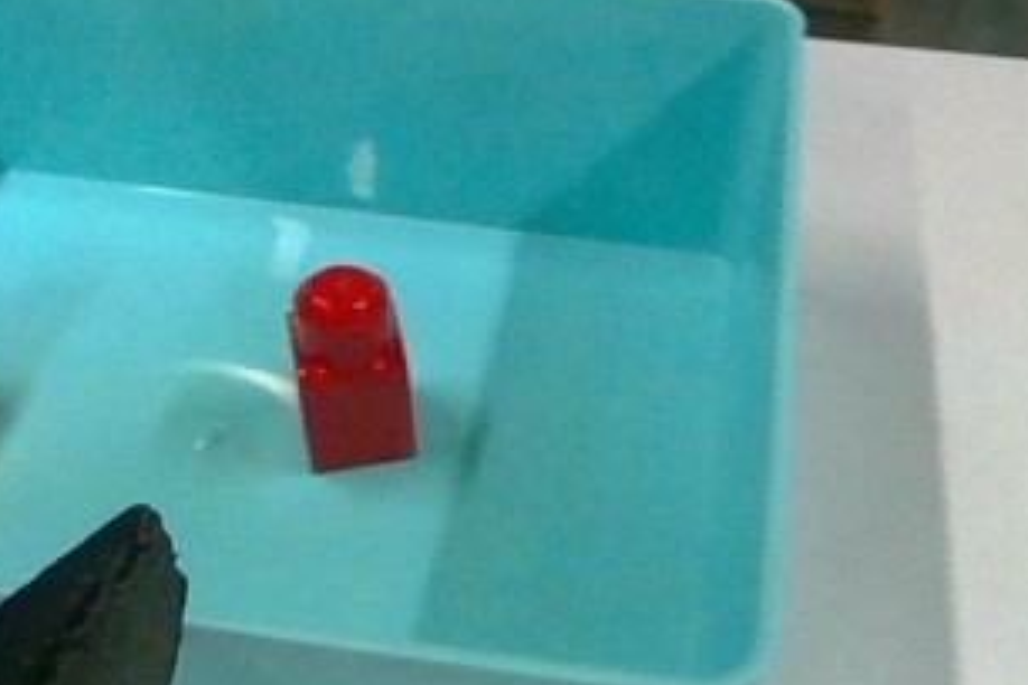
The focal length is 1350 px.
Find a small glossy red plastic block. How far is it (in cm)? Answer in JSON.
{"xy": [347, 344], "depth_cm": 36.1}
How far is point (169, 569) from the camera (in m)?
0.098
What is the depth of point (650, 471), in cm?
39.5
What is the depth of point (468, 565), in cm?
36.6
